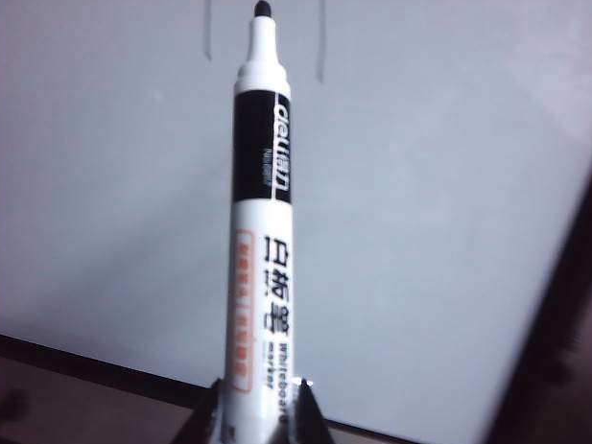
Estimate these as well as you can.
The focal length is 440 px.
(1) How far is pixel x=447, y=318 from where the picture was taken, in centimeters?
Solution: 47.2 centimeters
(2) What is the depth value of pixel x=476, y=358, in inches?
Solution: 19.2 inches
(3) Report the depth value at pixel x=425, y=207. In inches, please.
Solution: 16.4 inches
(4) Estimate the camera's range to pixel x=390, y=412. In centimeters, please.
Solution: 56.7 centimeters
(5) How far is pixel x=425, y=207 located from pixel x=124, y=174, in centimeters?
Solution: 34.0 centimeters
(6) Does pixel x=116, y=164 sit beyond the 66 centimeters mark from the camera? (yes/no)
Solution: no
